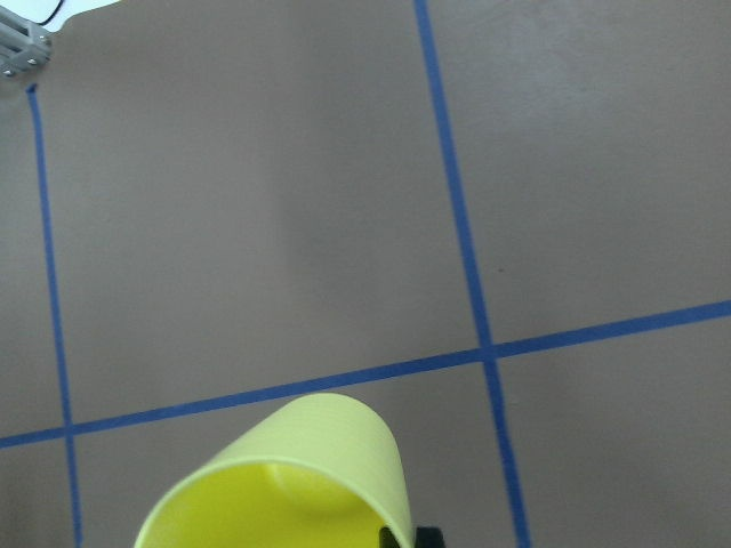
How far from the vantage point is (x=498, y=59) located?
0.404m

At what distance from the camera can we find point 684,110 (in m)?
0.362

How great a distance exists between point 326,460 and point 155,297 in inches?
15.17

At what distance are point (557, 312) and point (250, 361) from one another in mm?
248

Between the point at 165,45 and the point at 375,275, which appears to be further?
the point at 165,45

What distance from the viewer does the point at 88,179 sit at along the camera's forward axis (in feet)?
1.693

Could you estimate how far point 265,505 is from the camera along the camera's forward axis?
18.4cm

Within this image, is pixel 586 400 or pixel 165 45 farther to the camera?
pixel 165 45

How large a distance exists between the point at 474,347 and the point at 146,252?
1.009 feet

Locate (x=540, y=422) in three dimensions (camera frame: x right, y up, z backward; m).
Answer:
(0.124, -0.107, -0.372)

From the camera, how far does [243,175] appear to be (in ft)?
1.520

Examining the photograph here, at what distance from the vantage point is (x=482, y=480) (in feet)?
1.245

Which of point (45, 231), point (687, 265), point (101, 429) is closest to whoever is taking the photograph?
point (687, 265)

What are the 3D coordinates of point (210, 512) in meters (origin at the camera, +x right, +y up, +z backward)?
(-0.047, -0.073, -0.160)

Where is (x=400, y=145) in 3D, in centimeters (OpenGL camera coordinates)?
(2.8, 10.1, -42.2)

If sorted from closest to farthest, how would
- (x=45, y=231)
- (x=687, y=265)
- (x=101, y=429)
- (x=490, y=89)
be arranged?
(x=687, y=265) → (x=490, y=89) → (x=101, y=429) → (x=45, y=231)

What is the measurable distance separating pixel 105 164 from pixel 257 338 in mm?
237

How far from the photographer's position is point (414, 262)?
1.345 ft

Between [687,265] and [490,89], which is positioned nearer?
[687,265]

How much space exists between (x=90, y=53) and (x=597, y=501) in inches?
23.71

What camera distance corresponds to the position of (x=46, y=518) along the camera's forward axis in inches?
19.33

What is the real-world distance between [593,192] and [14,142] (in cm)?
56.3

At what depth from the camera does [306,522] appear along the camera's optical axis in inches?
7.60
